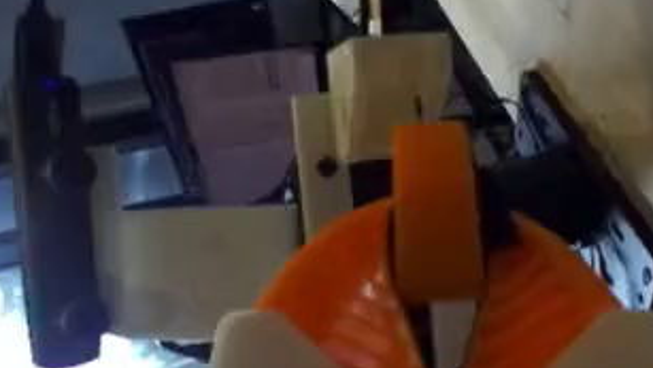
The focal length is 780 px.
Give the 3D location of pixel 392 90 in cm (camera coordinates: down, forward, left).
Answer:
(-3.4, 28.4, -2.4)

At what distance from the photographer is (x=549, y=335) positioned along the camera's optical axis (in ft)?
0.492

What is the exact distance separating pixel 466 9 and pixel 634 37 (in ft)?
0.979

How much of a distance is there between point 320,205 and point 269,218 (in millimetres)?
40

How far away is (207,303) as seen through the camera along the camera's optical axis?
12.97 inches

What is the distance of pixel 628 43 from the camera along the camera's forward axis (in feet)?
1.334

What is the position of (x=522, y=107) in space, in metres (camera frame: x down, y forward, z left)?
(-0.057, 0.564, -0.144)

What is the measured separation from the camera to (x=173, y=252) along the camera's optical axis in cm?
34.2

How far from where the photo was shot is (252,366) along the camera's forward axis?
14.6cm

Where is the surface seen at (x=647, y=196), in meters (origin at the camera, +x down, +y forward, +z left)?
(0.007, 0.418, -0.180)

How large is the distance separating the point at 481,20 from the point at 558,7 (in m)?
0.162

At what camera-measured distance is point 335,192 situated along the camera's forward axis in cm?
28.9

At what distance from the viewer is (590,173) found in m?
0.468

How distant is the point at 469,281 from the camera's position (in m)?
0.168

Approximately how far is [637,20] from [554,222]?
14.7cm

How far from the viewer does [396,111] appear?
0.287m
